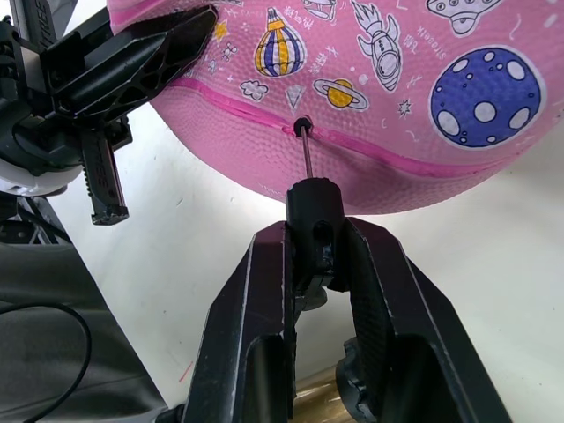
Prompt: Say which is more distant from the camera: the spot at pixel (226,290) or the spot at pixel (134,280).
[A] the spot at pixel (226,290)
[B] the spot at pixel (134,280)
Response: [B] the spot at pixel (134,280)

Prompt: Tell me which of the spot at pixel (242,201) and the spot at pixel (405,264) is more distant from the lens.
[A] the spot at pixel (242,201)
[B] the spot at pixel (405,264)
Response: [A] the spot at pixel (242,201)

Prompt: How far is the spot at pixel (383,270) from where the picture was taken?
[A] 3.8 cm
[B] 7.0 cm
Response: [B] 7.0 cm

